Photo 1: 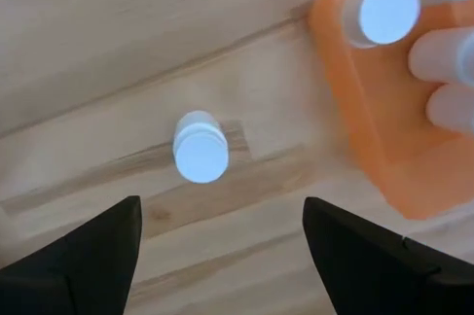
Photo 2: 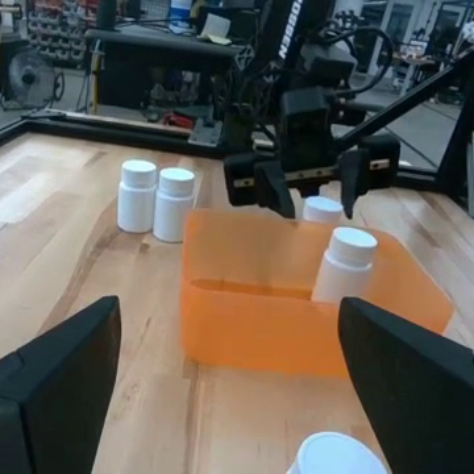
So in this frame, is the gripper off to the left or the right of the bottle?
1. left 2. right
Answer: 2.
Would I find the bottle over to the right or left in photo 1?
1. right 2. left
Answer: 1.
